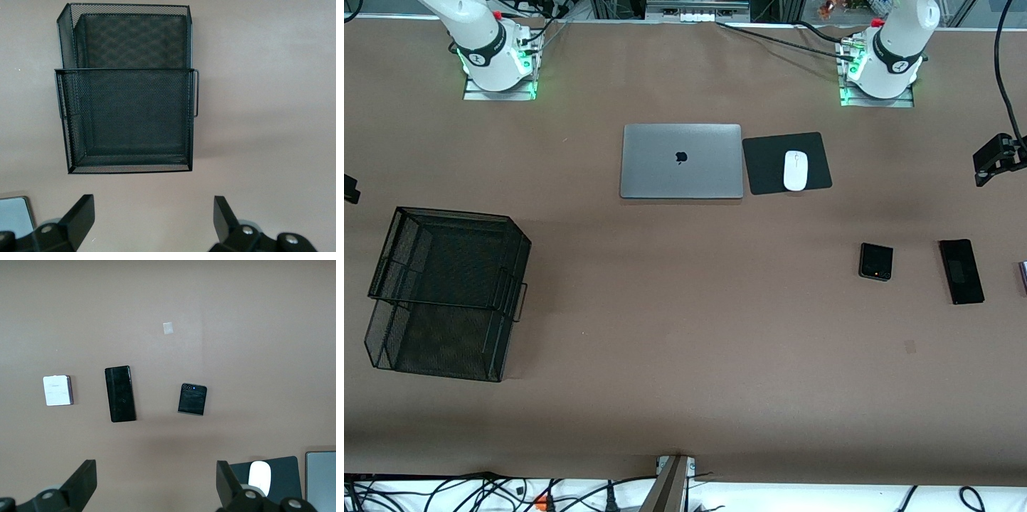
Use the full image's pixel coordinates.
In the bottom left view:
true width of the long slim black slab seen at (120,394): 7.1 centimeters
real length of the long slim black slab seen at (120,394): 15.5 centimeters
